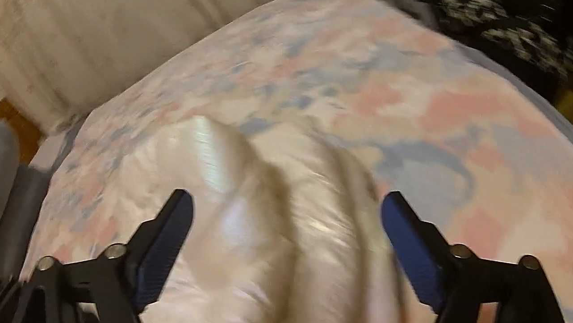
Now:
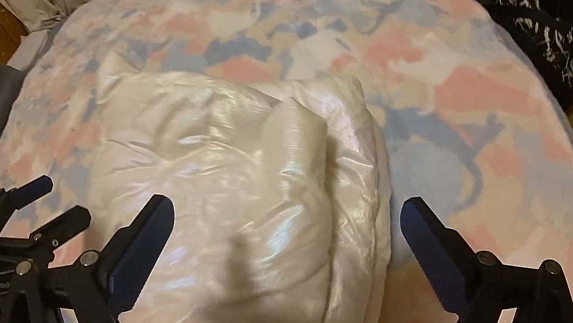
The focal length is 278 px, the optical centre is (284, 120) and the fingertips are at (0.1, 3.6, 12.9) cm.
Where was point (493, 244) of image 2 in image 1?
[494, 224]
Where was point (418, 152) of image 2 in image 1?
[413, 173]
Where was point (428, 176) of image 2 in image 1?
[427, 188]
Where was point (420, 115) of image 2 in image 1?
[410, 144]
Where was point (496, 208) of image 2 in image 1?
[491, 194]
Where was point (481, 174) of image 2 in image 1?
[472, 173]
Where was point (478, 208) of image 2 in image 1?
[474, 199]
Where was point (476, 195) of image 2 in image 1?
[471, 190]
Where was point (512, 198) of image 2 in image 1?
[505, 182]
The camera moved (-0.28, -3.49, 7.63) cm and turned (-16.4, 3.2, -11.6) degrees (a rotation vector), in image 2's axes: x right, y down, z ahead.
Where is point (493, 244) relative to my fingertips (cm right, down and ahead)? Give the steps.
Same point in image 1: (494, 224)
Lens distortion: significant, but it mostly cancels in the depth
With the camera's turn undone = (494, 224) rotated by (16.4, -3.2, 11.6) degrees = (441, 172)
Disparity in y = 172 - 244 = -72 px
Pixels from centre = 172 - 120 = 52 px
Depth = (focal length * move down - pixels from centre * move ahead) / disparity = (278 * (-3.49) - 52 * 7.63) / (-72) = (-970.22 - 396.76) / (-72) = -1366.98 / (-72) = 19.0 cm
Right of the camera ~ 20.1 cm
Down from the camera ~ 11.9 cm
Offset = (right, down, depth) - fingertips = (20.1, 11.9, 19.0) - (0.1, 3.6, 12.9) = (20.0, 8.3, 6.1) cm
Between the fingers? no
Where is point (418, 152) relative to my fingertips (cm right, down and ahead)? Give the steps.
Same point in image 1: (413, 173)
Lens distortion: too large to triangulate
Estimated depth ~ 28.9 cm
Right of the camera ~ 15.2 cm
Down from the camera ~ 3.6 cm
Offset = (right, down, depth) - fingertips = (15.2, 3.6, 28.9) - (0.1, 3.6, 12.9) = (15.1, 0.0, 16.0) cm
Between the fingers? no
